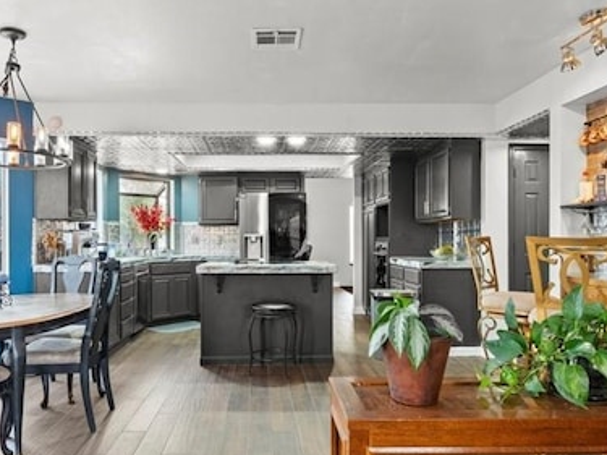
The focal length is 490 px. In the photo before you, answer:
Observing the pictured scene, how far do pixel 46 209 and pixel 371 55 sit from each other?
11.2 feet

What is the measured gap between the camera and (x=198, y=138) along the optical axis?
4.92 meters

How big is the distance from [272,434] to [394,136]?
311cm

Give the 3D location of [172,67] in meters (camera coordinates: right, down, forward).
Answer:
(-1.01, -1.23, 3.75)

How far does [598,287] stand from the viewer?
2.77m

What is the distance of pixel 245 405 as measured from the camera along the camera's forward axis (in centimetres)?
342

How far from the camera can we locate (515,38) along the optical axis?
3359 millimetres

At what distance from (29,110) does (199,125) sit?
1643 mm

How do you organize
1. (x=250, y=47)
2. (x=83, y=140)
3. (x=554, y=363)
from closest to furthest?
(x=554, y=363)
(x=250, y=47)
(x=83, y=140)

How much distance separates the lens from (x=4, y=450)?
2.51 metres

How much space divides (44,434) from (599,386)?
9.61ft

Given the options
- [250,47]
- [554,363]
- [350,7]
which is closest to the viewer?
[554,363]

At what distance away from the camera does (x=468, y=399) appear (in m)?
1.36

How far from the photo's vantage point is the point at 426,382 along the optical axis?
1304mm

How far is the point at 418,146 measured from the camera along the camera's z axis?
5519 millimetres

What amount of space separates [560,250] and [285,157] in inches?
193

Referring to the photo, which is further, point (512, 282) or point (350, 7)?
point (512, 282)

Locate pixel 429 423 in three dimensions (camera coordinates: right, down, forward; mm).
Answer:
(308, 481, 1210)

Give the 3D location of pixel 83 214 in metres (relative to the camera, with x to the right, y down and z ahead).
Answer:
(-2.39, -0.14, 5.19)

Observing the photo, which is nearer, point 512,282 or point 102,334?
point 102,334

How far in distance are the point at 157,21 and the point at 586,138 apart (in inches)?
127

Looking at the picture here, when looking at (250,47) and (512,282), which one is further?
(512,282)

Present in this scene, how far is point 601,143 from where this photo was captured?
386cm
